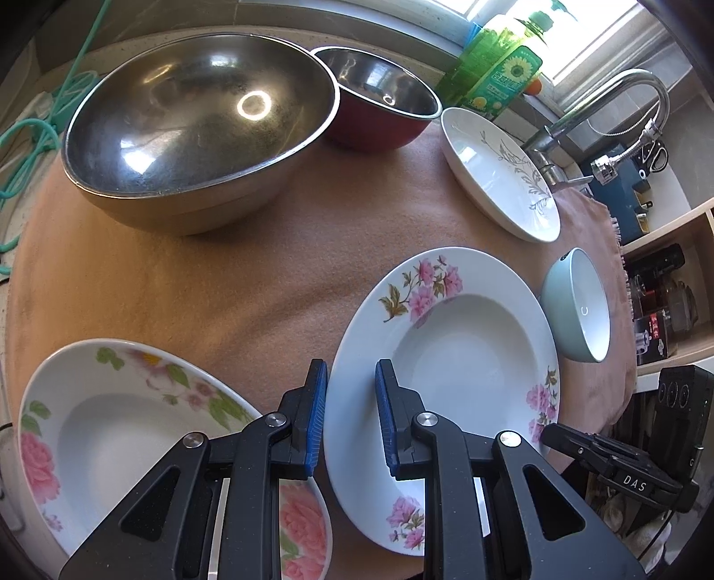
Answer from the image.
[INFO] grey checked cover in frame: no
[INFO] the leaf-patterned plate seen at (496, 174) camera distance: 0.264 m
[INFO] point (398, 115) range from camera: 0.143 m
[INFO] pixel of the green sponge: no green sponge in this image
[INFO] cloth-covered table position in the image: (223, 277)
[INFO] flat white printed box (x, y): no flat white printed box visible
